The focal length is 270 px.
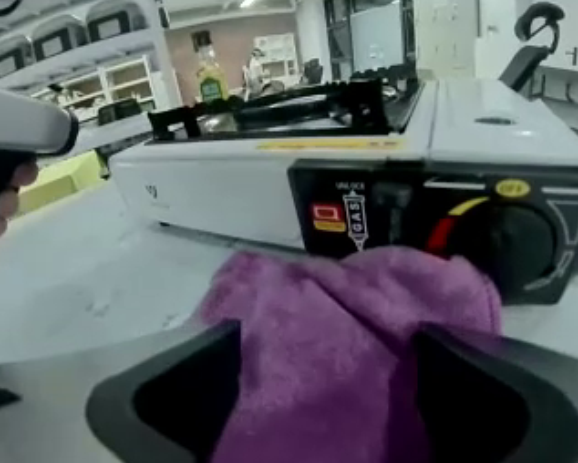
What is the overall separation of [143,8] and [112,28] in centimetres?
18.8

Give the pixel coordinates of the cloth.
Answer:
(325, 400)

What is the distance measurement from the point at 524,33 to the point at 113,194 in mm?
1226

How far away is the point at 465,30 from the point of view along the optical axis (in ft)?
6.61

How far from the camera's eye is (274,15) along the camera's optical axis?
4723mm

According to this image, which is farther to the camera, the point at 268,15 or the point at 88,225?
the point at 268,15

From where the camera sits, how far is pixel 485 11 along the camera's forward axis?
175.9 cm

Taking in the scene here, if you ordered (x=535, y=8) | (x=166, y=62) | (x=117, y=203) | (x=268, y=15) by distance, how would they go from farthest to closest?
1. (x=268, y=15)
2. (x=166, y=62)
3. (x=535, y=8)
4. (x=117, y=203)

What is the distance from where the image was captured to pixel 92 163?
81.70 inches

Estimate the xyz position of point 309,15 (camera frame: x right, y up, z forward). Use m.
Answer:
(0.312, 4.424, 4.638)

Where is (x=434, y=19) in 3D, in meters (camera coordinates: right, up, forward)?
(1.604, 2.365, 2.270)

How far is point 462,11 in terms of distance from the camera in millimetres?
1945

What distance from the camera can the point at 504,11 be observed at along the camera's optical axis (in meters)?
1.60

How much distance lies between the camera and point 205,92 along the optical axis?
16.43 inches

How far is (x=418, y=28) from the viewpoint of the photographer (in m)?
2.53

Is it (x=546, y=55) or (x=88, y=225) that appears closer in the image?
(x=88, y=225)

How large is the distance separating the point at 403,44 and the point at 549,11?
3910 millimetres

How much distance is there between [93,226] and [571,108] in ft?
10.88
